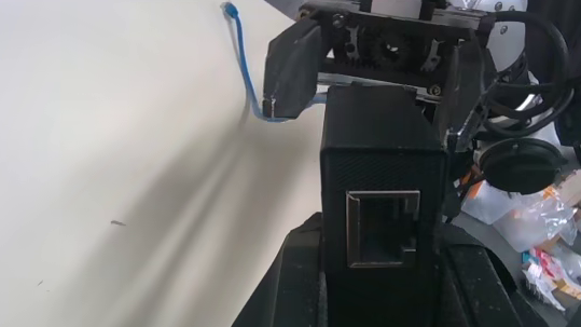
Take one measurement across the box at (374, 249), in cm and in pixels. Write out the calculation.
True span ≈ 2.0 cm
Opposite edges: (321, 249), (434, 249)
Span in pixels = 434 − 321 = 113 px
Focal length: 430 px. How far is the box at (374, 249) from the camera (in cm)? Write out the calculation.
Distance = focal length × true span ÷ span in pixels = 430 × 2.0 ÷ 113 = 7.6 cm
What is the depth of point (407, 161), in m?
0.07
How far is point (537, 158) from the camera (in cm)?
31.5
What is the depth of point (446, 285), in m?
0.07
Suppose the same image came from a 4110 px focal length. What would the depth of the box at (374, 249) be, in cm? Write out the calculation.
Distance = focal length × true span ÷ span in pixels = 4110 × 2.0 ÷ 113 = 72.7 cm
